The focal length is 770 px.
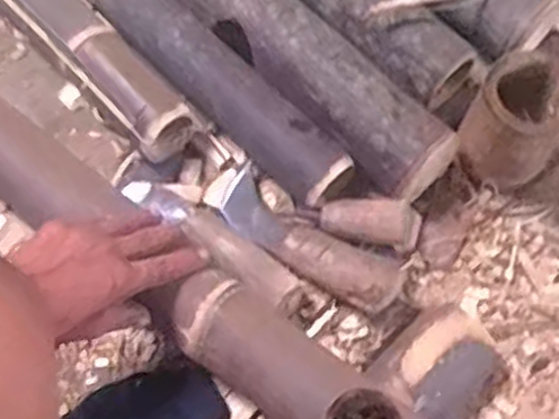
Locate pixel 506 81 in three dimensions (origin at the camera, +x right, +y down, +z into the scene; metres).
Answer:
(0.210, -0.118, 0.714)

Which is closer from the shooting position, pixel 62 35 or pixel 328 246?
pixel 328 246

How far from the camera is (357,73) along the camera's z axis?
2.388 feet

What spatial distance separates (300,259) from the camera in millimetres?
703

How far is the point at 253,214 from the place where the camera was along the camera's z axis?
0.74 meters

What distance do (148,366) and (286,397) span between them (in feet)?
0.52

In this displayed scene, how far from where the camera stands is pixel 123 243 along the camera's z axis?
625 millimetres

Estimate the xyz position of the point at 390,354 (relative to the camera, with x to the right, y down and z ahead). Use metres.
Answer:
(0.099, 0.128, 0.679)

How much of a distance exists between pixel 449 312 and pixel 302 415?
16.5cm

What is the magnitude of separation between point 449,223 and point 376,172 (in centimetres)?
8.9

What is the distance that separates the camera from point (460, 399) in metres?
0.67

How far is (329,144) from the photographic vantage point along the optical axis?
2.419ft

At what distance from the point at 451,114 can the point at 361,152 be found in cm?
14.7

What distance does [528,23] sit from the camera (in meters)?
0.76

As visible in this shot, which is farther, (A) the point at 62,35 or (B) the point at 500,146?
(A) the point at 62,35

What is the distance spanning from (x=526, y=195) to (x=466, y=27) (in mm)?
176

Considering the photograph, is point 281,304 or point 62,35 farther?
point 62,35

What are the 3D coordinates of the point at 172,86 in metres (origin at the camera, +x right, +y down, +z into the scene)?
(-0.106, -0.123, 0.784)

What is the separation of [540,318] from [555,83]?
0.22 m

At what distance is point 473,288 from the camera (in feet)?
2.39

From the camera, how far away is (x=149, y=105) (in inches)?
29.33
